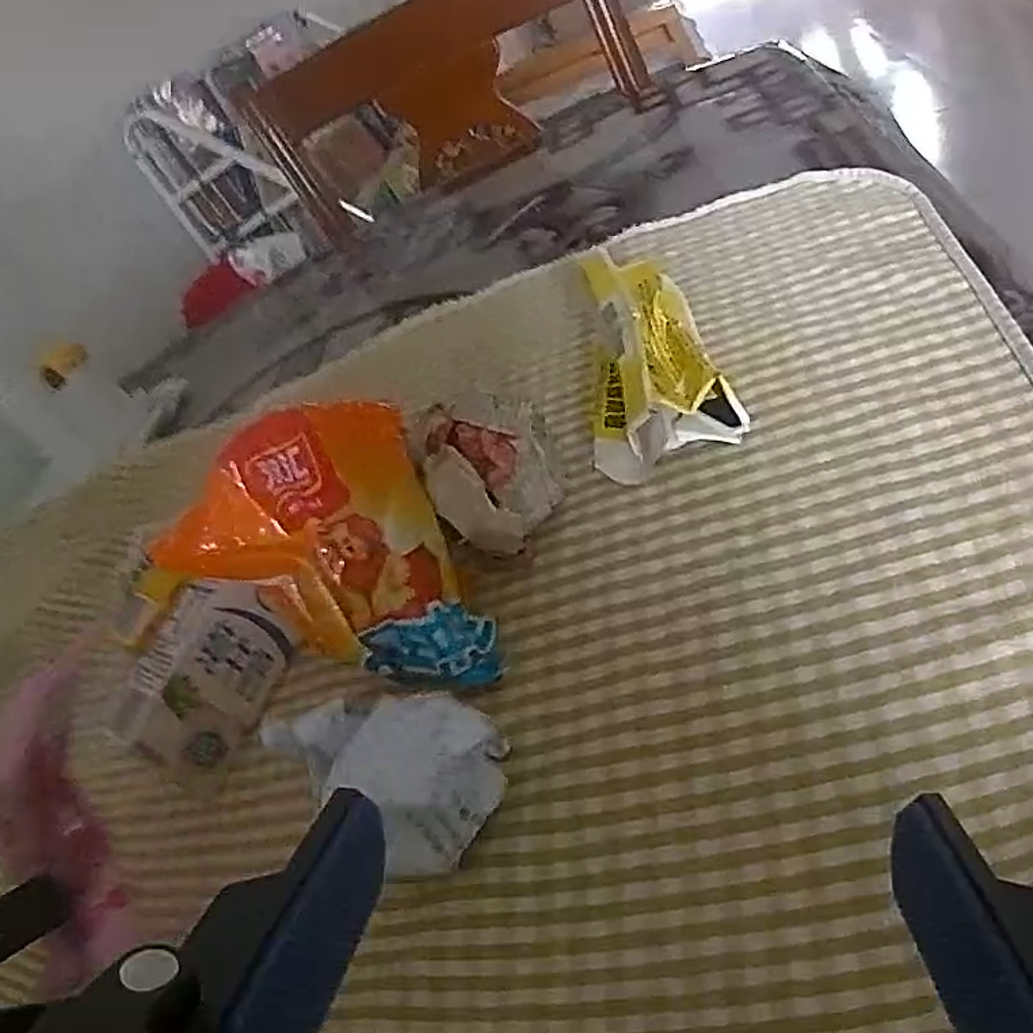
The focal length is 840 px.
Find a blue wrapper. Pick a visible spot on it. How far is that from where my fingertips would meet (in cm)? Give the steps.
Where the fingertips would meet: at (640, 821), depth ≈ 12.9 cm
Blue wrapper: at (435, 648), depth ≈ 29.1 cm
Forward = object depth − fingertip depth = 29.1 − 12.9 = 16.2 cm
Right of the fingertips ≈ -7.2 cm
Down from the fingertips ≈ -1.6 cm
Distance = √(forward² + right² + down²) = √(16.2² + (-7.2)² + (-1.6)²) = 17.8 cm
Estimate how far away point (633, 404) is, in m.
0.319
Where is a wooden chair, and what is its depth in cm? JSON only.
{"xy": [442, 58], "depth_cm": 71.3}
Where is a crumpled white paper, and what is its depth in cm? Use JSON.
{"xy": [416, 767], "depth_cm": 24.5}
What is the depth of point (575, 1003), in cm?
21.7
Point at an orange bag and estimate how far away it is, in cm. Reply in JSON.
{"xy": [309, 521], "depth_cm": 28.4}
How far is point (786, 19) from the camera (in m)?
3.093
